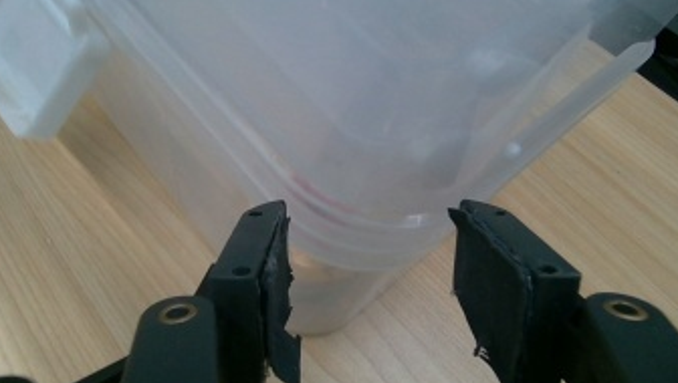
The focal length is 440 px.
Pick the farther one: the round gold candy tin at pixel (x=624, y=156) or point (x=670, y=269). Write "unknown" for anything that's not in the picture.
unknown
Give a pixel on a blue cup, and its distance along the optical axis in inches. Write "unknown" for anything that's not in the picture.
unknown
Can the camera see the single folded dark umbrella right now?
no
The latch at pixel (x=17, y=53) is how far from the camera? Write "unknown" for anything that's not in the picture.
about 6.7 inches
